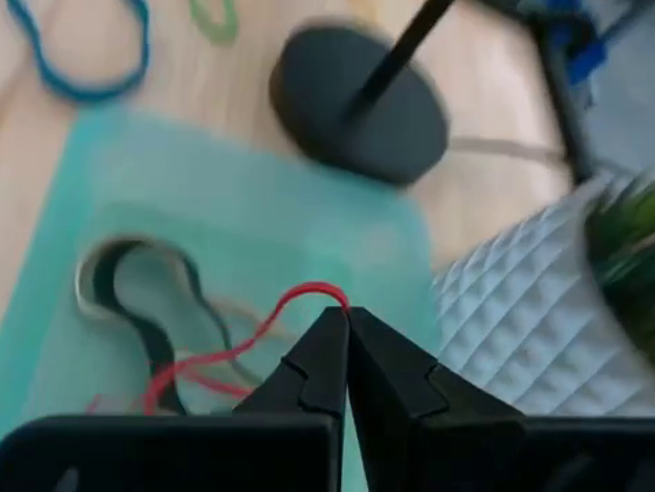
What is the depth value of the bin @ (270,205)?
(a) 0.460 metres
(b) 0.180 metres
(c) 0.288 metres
(c)
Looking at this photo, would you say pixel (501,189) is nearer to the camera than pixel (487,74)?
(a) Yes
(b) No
(a)
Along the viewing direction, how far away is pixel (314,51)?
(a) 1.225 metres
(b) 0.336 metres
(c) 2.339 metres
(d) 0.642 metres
(b)
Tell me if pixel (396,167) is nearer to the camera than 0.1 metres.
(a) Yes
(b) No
(b)
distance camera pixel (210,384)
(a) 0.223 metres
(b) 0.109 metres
(a)
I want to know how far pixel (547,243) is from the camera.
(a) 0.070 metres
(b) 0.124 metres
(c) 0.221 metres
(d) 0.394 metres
(c)
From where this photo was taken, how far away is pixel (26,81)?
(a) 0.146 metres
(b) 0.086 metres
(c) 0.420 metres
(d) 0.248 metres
(d)
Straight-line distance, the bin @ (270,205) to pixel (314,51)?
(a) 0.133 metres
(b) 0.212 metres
(a)
